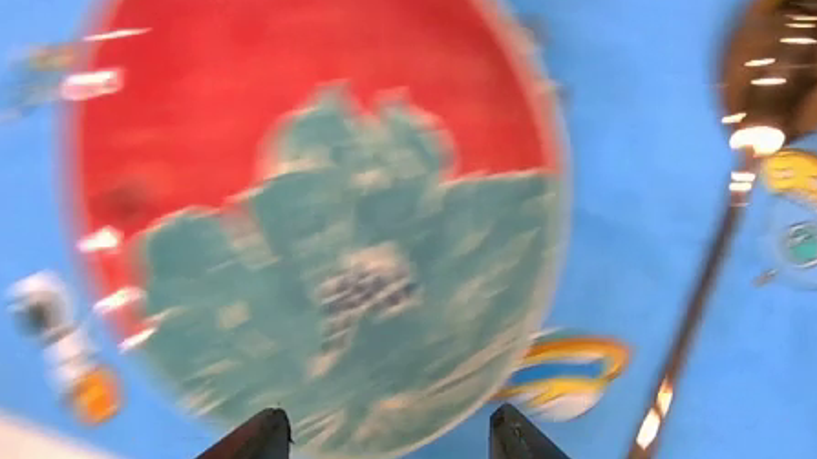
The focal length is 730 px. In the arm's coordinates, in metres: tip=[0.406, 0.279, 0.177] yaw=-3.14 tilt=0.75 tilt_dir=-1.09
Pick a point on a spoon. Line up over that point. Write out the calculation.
Spoon: at (801, 44)
Where the gripper would land: (528, 310)
Error right in the image ≈ 0.078 m
Error up in the image ≈ 0.084 m
Image right, in the arm's axes = (cos(yaw), sin(yaw)) = (cos(-3.14), sin(-3.14)) = (-1.000, -0.002)
Image up, in the arm's axes = (-sin(yaw), cos(yaw)) = (0.002, -1.000)
Move = error right × image right + error up × image up = 0.078 × (-1.000, -0.002) + 0.084 × (0.002, -1.000) = (-0.078, -0.084) m
Target = tip + move = (0.406, 0.279) + (-0.078, -0.084) = (0.328, 0.195) m
Length of the move = √((-0.078)² + (-0.084)²) = 0.115 m
Lined up before the move (within 0.02 m)? 0.115 ≥ 0.02, so no
